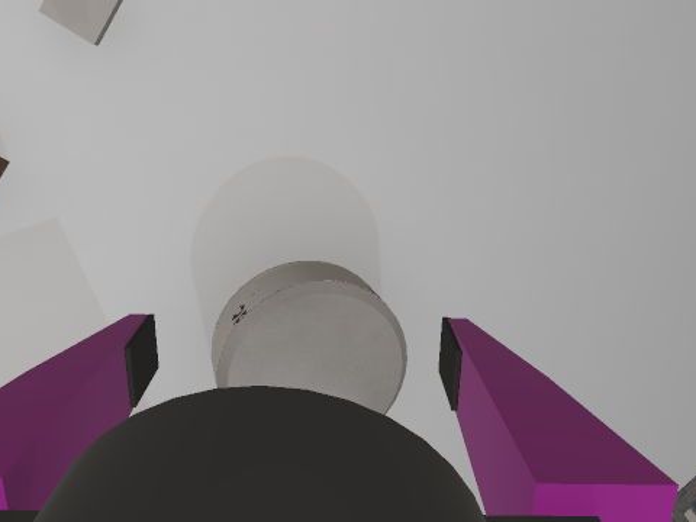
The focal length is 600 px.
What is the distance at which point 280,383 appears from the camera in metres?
0.254

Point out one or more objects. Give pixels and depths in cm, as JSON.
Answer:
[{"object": "can", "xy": [311, 335], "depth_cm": 25.1}, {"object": "cube", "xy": [83, 16], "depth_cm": 20.4}]

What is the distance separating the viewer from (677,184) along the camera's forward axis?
0.327 m

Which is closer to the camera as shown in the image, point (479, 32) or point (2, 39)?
point (2, 39)

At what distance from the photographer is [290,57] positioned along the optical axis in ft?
0.812

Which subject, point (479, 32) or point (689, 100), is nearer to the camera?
point (479, 32)

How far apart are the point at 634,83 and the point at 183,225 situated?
22.6 cm

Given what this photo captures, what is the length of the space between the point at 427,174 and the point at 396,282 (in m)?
0.054

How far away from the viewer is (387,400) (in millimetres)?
273

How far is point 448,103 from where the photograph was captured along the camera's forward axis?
0.274 meters

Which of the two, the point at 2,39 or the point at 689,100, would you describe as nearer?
the point at 2,39

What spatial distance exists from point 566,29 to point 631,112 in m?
0.057

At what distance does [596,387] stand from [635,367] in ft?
0.089

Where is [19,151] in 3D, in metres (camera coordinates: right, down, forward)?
(-0.126, -0.042, 0.229)

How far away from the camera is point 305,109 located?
0.256 meters

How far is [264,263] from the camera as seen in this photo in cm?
27.2

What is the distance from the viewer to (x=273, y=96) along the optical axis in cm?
25.0

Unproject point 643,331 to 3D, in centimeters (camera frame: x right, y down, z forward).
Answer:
(17.0, 4.1, 35.3)
